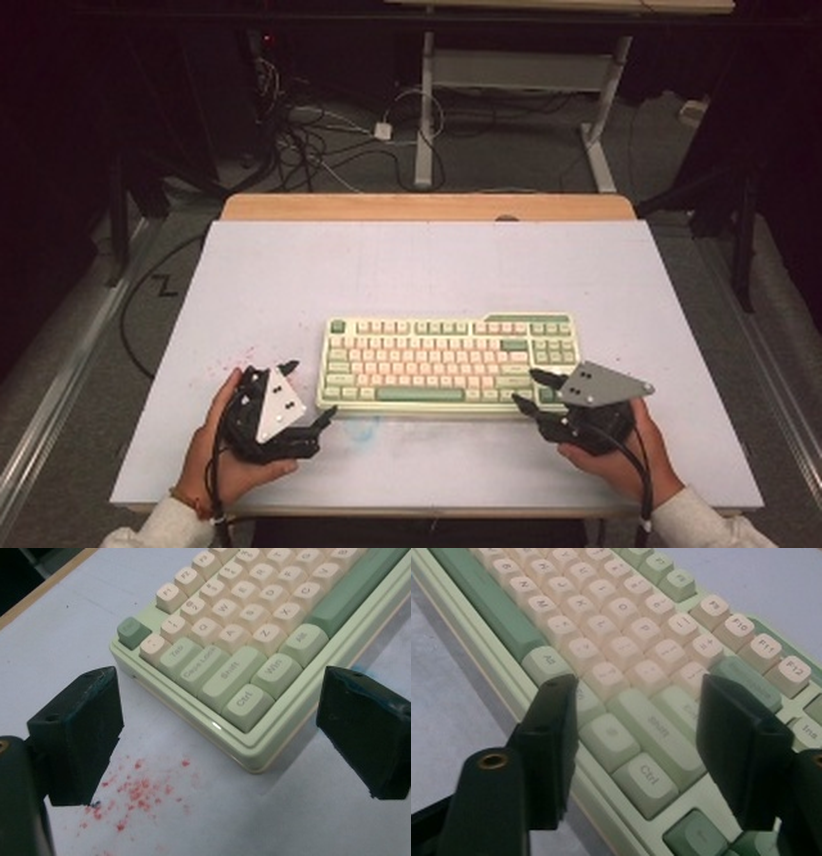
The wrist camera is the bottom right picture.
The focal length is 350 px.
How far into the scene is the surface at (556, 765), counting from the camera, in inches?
3.0 in

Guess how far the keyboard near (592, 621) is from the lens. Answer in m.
0.184 m

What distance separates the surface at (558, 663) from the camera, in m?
0.164 m

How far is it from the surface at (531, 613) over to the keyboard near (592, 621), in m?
0.033 m

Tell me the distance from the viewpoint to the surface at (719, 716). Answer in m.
0.094 m

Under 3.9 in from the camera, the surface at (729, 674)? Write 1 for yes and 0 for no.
0

